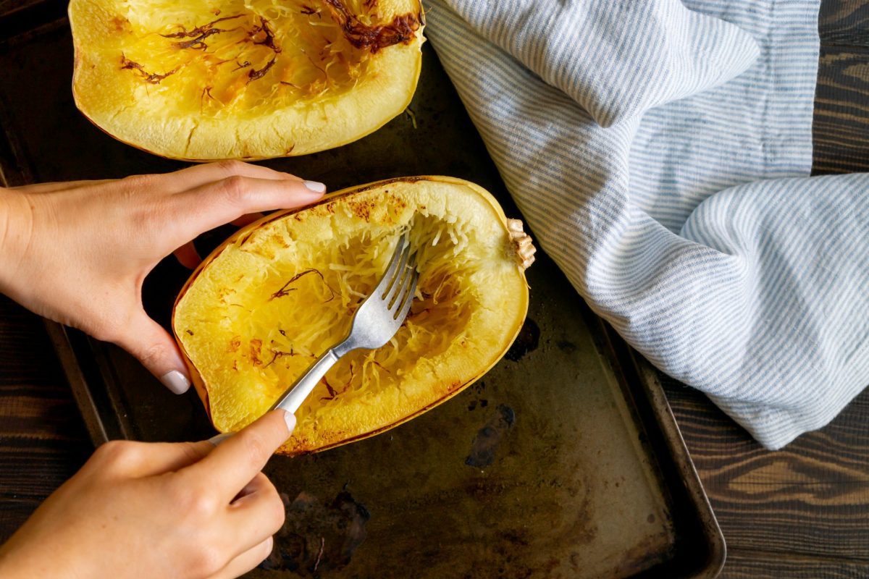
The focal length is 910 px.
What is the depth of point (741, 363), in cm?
55.7
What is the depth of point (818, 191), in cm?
56.5
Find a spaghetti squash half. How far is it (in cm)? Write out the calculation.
Position in the image: (323, 294)
Edges: (187, 362), (531, 250)
Size in pixels = √((531 - 187)² + (362 - 250)²) = 362 px
True size ≈ 20.4 cm
Distance from the camera = focal length × true size / size in pixels = 910 × 20.4 / 362 = 51.3 cm
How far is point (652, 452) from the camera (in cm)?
58.3
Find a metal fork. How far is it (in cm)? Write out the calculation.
Position in the image: (366, 323)
Edges: (287, 410), (414, 252)
Size in pixels = √((414 - 287)² + (410 - 252)²) = 203 px
True size ≈ 11.6 cm
Distance from the camera = focal length × true size / size in pixels = 910 × 11.6 / 203 = 52.0 cm
